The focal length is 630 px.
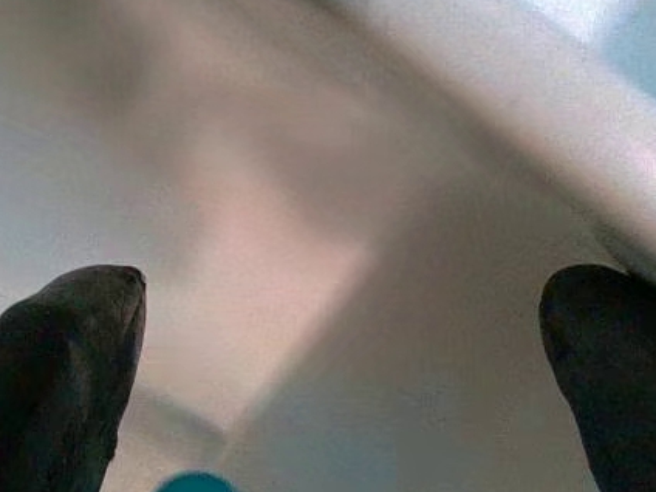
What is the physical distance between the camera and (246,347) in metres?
0.185

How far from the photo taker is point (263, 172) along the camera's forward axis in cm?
16.5

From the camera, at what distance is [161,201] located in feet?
0.557

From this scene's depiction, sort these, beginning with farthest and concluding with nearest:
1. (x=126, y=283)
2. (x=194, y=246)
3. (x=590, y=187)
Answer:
(x=194, y=246)
(x=126, y=283)
(x=590, y=187)

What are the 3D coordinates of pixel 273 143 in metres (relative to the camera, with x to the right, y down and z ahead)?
(-0.015, -0.026, 0.161)

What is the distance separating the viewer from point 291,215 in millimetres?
170

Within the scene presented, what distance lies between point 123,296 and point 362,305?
98mm

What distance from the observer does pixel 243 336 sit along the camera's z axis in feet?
0.605

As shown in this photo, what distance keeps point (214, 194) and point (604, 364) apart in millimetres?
115

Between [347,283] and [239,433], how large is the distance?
0.058 meters

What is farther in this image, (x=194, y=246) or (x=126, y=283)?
(x=194, y=246)

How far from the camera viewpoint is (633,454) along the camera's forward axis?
0.240ft

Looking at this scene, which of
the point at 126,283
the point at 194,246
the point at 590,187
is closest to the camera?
the point at 590,187

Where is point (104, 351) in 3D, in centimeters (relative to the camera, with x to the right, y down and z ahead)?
(-2.8, 1.3, 7.6)

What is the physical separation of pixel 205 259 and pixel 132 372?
0.285 feet

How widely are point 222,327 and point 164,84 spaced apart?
7.2 centimetres

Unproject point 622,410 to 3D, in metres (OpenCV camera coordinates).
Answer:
(0.035, 0.020, 0.075)

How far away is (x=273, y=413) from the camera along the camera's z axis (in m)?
0.186

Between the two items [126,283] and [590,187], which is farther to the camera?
[126,283]

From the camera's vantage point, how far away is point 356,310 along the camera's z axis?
17.8 centimetres

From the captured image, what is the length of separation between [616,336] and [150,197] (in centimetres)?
12.7

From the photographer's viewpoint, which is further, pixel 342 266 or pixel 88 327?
pixel 342 266

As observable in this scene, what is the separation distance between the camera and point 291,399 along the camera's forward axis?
0.608 feet
